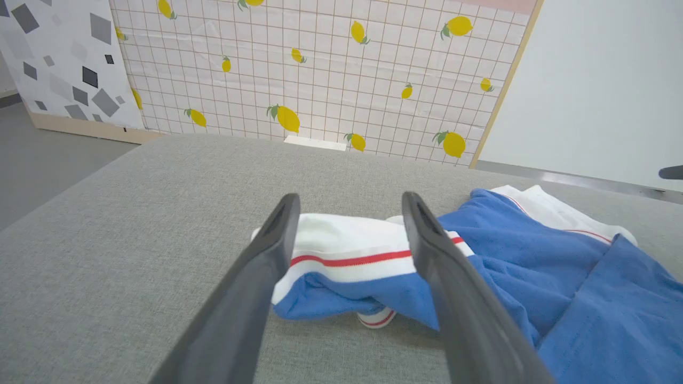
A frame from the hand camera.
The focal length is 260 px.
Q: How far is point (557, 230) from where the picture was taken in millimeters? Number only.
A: 264
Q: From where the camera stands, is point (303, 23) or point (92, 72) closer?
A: point (303, 23)
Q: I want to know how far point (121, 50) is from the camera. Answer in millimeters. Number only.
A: 838
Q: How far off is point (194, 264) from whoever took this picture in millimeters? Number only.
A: 211
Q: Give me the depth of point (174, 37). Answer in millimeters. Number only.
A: 802
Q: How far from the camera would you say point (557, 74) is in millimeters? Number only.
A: 906
